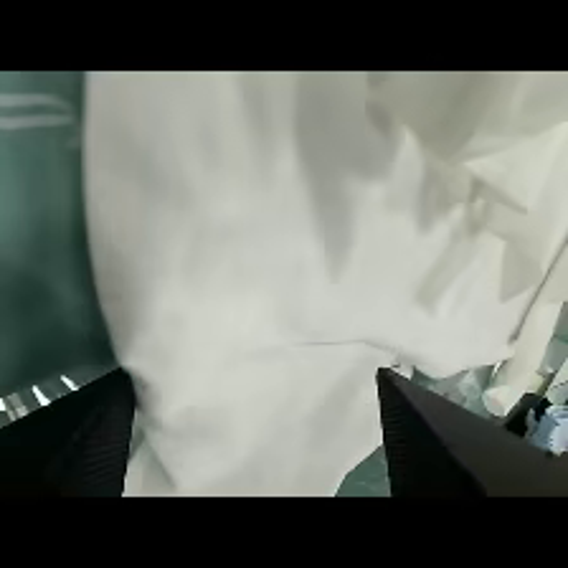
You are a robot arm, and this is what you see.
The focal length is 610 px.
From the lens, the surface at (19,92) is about 11.7 centimetres away.
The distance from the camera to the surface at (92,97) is 12.6 centimetres.
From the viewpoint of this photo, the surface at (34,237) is 13.3 centimetres away.
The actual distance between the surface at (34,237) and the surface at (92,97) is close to 3.3 centimetres.
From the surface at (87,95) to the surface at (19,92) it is 1.4 centimetres.
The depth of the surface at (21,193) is 12.7 centimetres.
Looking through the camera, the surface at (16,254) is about 13.2 centimetres away.
